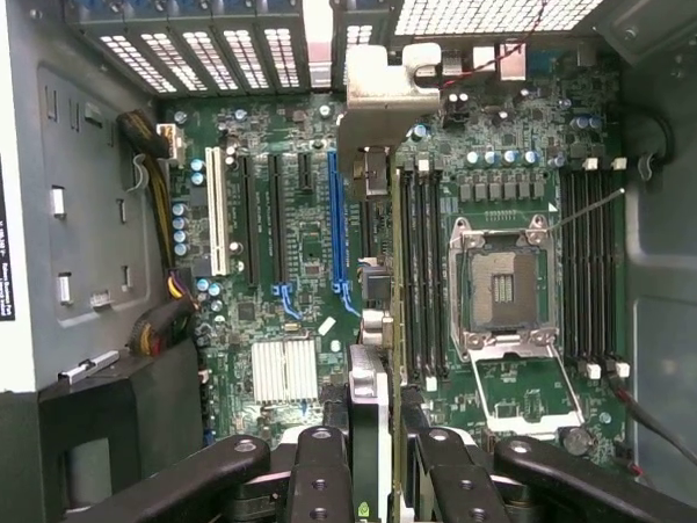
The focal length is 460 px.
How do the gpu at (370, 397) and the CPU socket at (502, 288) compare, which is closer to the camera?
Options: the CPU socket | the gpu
the gpu
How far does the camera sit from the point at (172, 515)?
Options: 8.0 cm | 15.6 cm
8.0 cm
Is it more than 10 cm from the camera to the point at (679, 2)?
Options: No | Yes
Yes
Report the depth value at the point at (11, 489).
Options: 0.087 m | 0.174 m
0.174 m
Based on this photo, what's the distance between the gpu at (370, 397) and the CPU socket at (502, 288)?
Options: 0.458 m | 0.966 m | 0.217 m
0.217 m
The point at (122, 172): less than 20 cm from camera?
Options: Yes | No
No
